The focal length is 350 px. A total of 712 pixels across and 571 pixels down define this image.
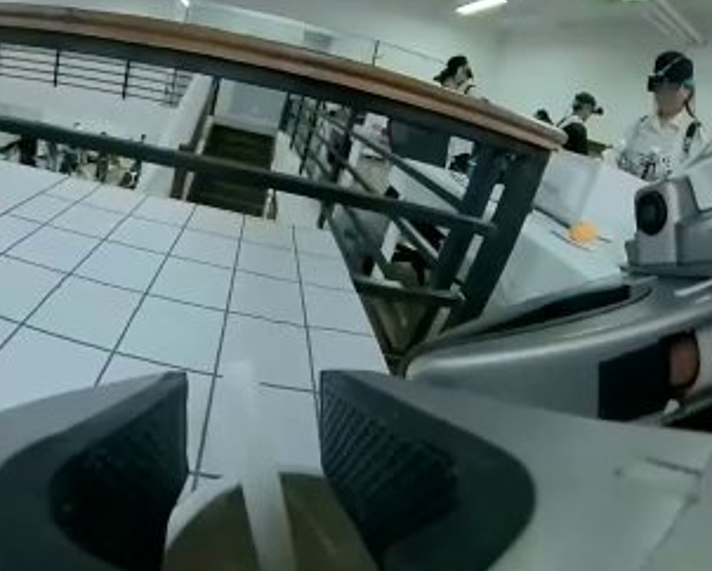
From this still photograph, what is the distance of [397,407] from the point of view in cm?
8.0

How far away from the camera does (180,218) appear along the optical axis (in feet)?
1.236

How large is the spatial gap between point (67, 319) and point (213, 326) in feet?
0.344

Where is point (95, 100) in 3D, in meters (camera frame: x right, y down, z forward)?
(-3.925, -2.775, 3.975)

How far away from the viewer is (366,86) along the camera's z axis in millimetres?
534

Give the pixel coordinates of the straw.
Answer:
(255, 487)

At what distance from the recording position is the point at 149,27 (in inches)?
15.50

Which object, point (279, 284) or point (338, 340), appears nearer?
point (338, 340)

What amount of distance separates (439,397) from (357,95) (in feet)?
1.875

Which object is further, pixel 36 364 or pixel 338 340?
pixel 338 340

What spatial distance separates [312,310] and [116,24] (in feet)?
1.771

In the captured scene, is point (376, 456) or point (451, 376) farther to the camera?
point (451, 376)

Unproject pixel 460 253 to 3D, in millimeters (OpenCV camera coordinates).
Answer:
(268, -75, 936)

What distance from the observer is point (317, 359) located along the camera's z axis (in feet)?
0.884

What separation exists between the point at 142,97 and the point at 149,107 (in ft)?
0.644

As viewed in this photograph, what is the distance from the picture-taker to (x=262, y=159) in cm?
521.1

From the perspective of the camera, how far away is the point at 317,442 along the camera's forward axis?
20.8cm

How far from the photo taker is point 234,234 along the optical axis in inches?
15.44
